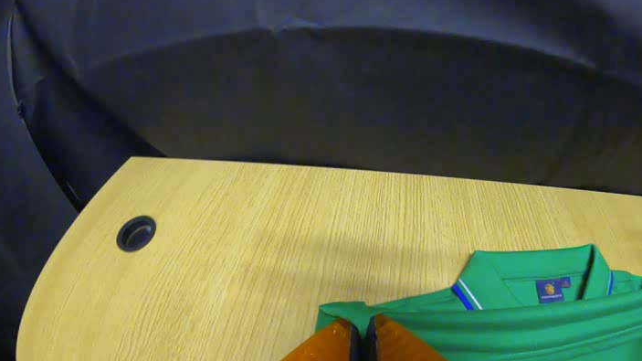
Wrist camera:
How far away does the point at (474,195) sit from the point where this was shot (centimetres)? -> 27.8 cm.
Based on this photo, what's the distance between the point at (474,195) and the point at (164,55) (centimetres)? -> 37.9 cm.
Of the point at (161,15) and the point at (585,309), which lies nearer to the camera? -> The point at (585,309).
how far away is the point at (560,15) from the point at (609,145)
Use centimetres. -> 18.6 cm.
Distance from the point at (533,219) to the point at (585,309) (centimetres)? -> 13.0 cm.
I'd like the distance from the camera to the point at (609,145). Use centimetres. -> 20.8 cm.
